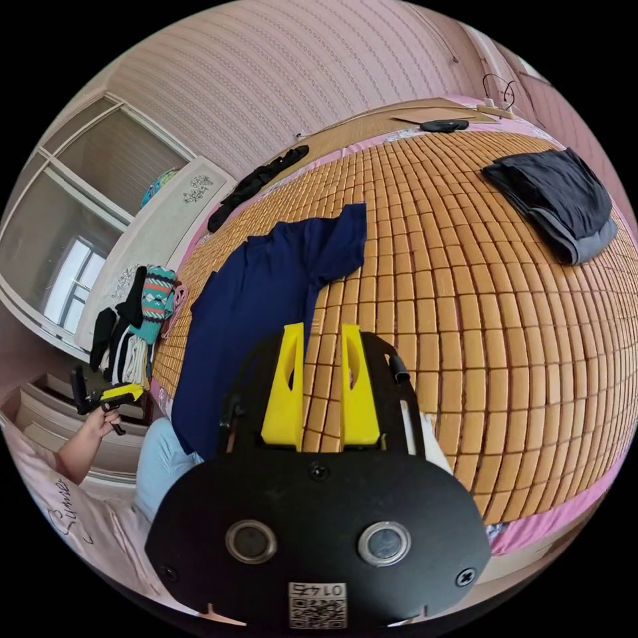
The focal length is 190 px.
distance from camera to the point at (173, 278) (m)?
Close to 0.581 m.
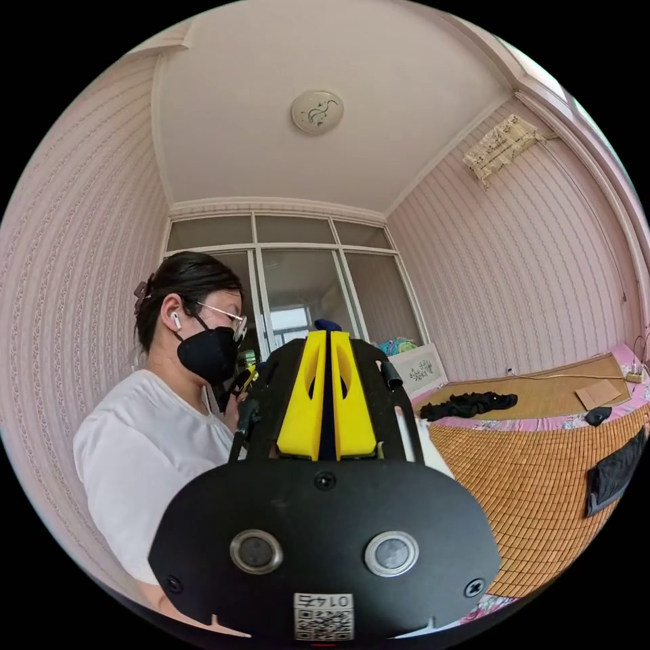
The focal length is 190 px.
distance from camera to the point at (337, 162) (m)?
Close to 1.432 m.
